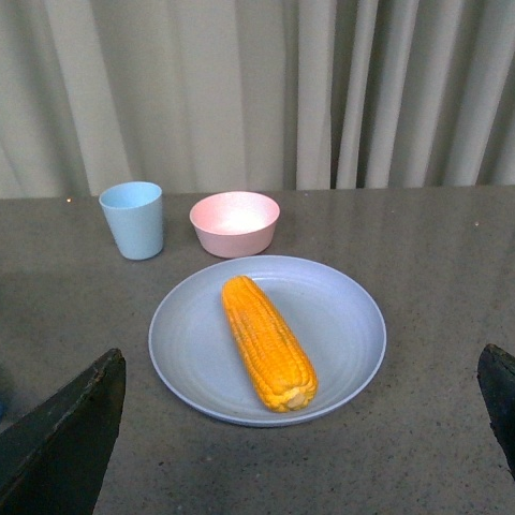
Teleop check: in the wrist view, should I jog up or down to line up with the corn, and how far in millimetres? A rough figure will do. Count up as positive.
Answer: -177
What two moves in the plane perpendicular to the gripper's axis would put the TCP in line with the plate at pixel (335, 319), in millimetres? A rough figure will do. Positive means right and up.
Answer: [+64, -206]
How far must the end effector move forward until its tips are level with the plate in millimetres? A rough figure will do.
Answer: 282
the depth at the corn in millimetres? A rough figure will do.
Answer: 348
